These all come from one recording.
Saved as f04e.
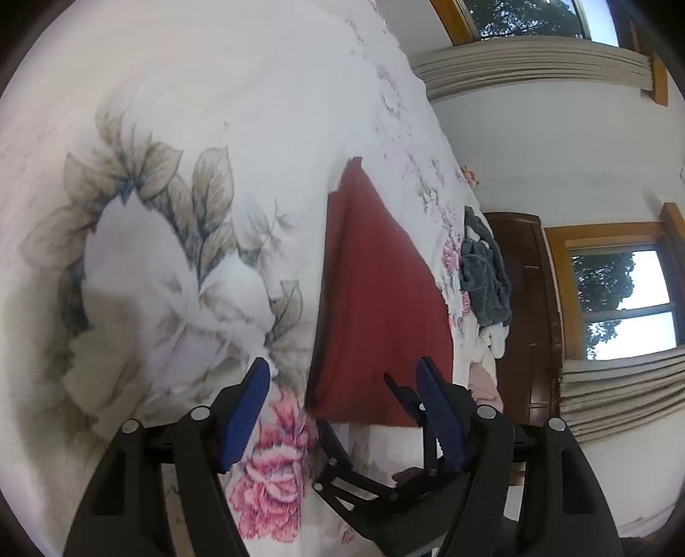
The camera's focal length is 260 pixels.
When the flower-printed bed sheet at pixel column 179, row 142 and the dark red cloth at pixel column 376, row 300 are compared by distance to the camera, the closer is the flower-printed bed sheet.
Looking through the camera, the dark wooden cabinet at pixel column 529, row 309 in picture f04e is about 50.4 in away.
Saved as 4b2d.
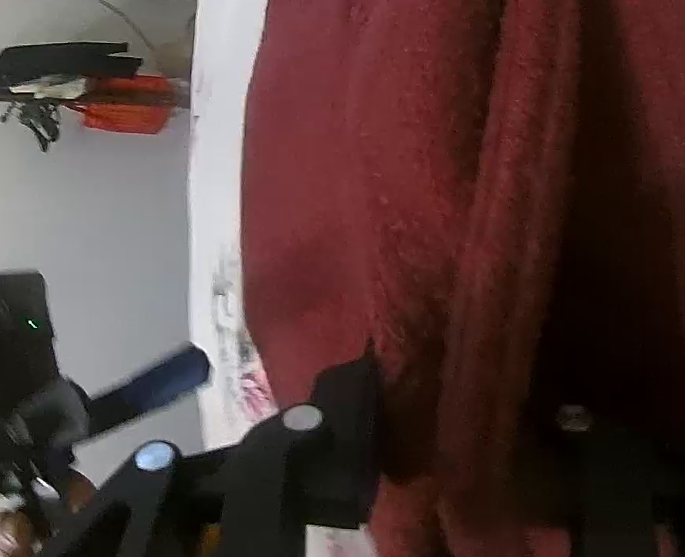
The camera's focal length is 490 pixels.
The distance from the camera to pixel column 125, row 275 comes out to 94.2 in.
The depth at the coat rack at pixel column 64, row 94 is 74.8 in.
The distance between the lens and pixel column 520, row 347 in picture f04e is 47.6 in.
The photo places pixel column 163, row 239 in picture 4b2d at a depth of 97.0 in.
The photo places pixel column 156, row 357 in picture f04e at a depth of 3.6 in.
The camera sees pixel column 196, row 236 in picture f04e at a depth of 4.6 in.
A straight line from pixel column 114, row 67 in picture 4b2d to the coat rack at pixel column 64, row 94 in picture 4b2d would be 11.2 in long.
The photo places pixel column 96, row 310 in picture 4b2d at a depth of 92.5 in.
